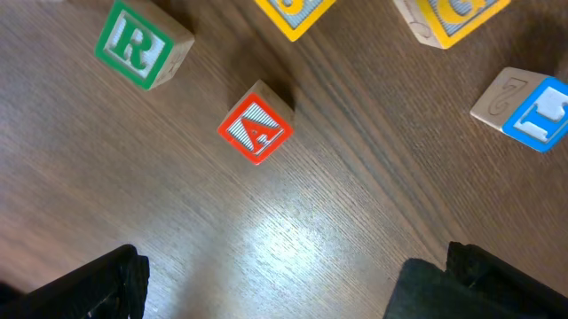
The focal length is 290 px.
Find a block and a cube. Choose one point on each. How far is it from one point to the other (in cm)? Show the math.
Block: pixel (521, 105), depth: about 13.9 cm
Cube: pixel (255, 128), depth: about 14.9 cm
Difference in the image plane: about 13.1 cm
Depth difference = 14.9 - 13.9 = 1.0 cm
Total distance = sqrt(difference in the image plane^2 + depth difference^2) = sqrt(13.1^2 + 1.0^2) = 13.1 cm
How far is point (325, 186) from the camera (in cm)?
20.0
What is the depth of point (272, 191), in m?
0.20
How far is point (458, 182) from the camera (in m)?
0.19
